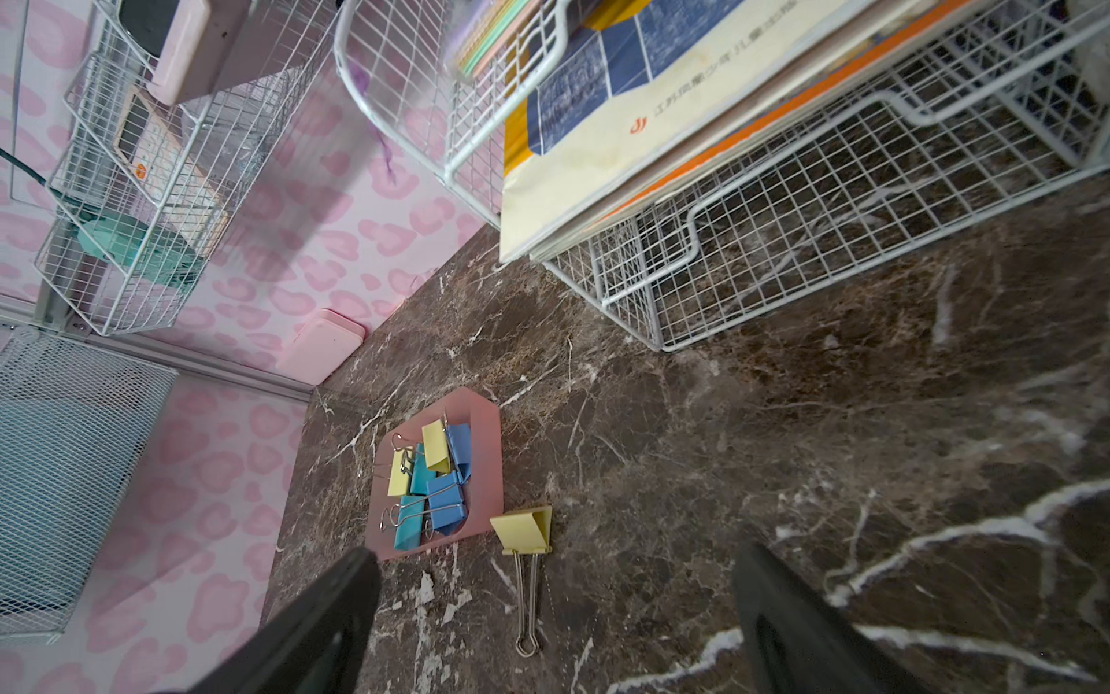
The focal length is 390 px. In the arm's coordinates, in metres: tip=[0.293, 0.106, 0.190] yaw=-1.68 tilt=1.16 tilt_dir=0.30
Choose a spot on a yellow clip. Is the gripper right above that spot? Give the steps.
Yellow clip: pixel (526, 529)
Going straight down, the gripper lands at: (774, 585)
Gap right in the picture ≈ -0.170 m
Gap up in the picture ≈ 0.037 m
Picture right, in the arm's axes = (cos(yaw), sin(yaw)) = (cos(-1.68), sin(-1.68)) = (-0.109, -0.994)
Picture up, in the arm's axes = (-sin(yaw), cos(yaw)) = (0.994, -0.109)
Move = gap right × picture right + gap up × picture up = -0.170 × (-0.109, -0.994) + 0.037 × (0.994, -0.109) = (0.055, 0.165) m
Goal = tip + move = (0.293, 0.106) + (0.055, 0.165) = (0.348, 0.271) m
Distance to move = √(0.055² + 0.165²) = 0.174 m
Lined up (within 0.02 m)? 0.174 ≥ 0.02, so no
